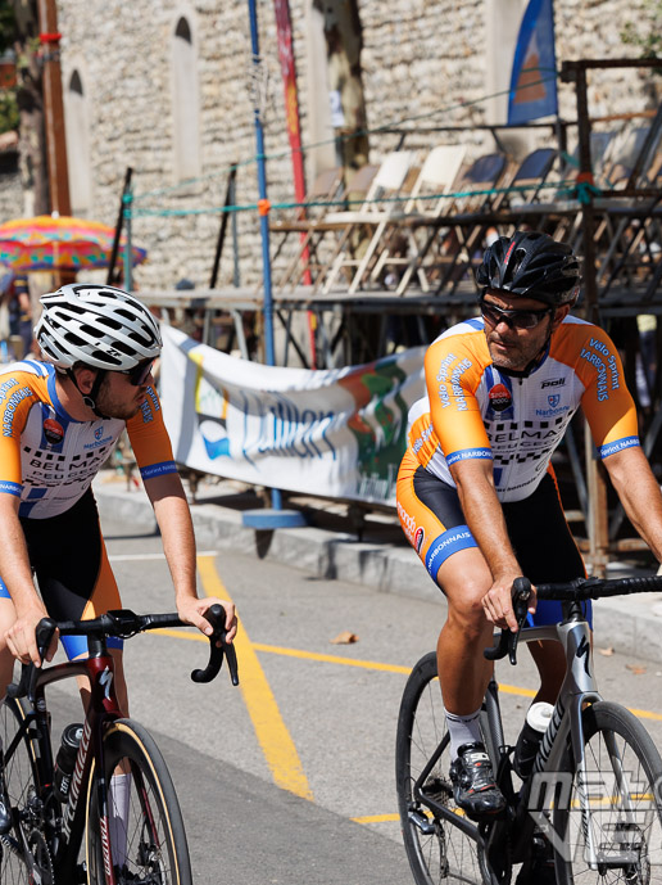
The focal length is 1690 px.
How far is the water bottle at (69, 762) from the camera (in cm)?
432.0
